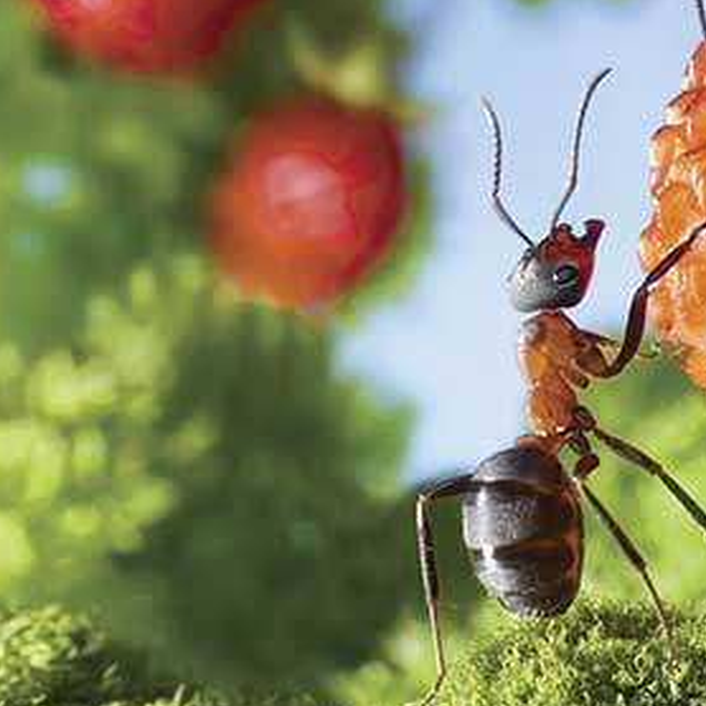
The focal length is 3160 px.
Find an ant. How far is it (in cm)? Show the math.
Position in the image: (534, 471)
Edges: (422, 704), (605, 69)
Apparent span = sqrt((605 - 422)^2 + (704 - 69)^2) = 661 px
Physical span ≈ 1.1 cm
Distance from the camera = focal length * physical span / apparent span = 3160 * 1.1 / 661 = 5.3 cm
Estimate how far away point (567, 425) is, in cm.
5.8
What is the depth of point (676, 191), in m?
0.06
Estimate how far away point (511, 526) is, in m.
0.05
